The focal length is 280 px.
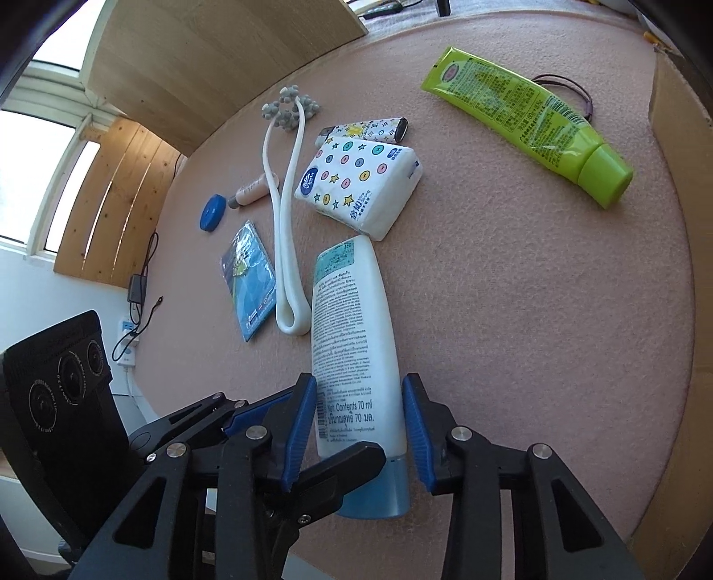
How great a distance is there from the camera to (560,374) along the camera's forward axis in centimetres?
9.5

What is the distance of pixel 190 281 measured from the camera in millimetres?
323

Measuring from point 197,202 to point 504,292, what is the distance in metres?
0.460

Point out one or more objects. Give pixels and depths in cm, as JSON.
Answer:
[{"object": "white lotion tube", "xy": [352, 339], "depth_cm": 12.2}, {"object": "blue packet", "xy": [250, 286], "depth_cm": 22.2}, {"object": "tissue pack", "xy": [359, 190], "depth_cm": 14.0}, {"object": "green tube", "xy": [530, 121], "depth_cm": 9.9}, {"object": "round pink tabletop", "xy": [557, 312], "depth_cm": 10.0}, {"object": "white looped massager", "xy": [285, 250], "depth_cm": 17.9}]

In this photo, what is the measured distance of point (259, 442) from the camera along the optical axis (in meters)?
0.072

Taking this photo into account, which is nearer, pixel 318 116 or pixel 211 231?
pixel 318 116

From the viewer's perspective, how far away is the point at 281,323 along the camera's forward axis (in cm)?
17.9

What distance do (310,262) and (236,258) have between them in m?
0.095

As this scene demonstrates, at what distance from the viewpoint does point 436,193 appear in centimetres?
14.4

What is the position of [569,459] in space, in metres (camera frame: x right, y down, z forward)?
(0.096, 0.068, 0.083)

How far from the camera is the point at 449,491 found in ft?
0.203

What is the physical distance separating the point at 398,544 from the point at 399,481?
0.231 ft

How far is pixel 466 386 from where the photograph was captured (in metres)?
0.120

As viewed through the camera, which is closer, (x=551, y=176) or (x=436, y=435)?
(x=436, y=435)

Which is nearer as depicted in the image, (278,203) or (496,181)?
(496,181)

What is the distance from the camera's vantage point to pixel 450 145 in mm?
142

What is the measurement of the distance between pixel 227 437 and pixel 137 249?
2.212 ft

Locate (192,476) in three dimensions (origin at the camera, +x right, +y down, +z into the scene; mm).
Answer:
(-47, 48, 57)
